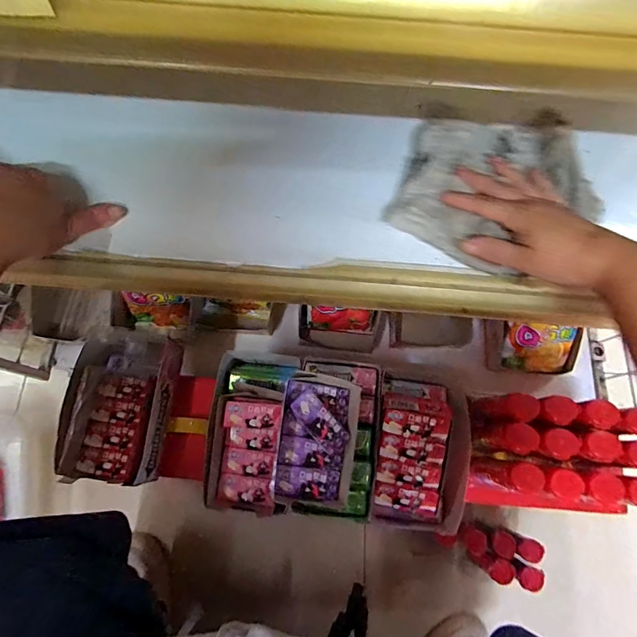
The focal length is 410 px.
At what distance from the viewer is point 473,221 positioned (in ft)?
1.196

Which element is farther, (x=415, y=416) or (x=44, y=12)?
(x=415, y=416)

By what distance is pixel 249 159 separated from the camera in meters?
0.396

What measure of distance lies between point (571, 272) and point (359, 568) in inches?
21.94

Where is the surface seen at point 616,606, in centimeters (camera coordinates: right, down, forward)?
(42.6, 41.1, 58.3)

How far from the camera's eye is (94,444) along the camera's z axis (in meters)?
0.453

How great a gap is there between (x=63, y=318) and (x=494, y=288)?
58.4 cm

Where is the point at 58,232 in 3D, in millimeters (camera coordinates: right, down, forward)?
(-207, -68, 324)

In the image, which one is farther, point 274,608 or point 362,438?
point 274,608

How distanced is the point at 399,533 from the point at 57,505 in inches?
20.92

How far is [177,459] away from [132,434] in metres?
0.077

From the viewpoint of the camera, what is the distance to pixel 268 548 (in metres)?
0.662

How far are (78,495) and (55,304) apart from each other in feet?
0.964

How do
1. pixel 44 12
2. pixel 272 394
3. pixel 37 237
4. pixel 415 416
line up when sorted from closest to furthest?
pixel 44 12 → pixel 37 237 → pixel 415 416 → pixel 272 394

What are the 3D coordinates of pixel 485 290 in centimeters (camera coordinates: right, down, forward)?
(14.8, -2.5, 36.2)

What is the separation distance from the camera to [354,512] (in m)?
0.428

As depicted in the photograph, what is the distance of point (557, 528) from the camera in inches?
25.49

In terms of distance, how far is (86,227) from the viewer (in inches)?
13.57

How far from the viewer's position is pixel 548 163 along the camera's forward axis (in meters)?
0.371

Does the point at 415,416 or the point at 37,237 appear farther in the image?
the point at 415,416

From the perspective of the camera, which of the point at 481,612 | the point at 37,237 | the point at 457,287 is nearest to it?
the point at 37,237

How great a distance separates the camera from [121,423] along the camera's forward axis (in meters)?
0.460

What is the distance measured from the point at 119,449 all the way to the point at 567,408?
18.97 inches
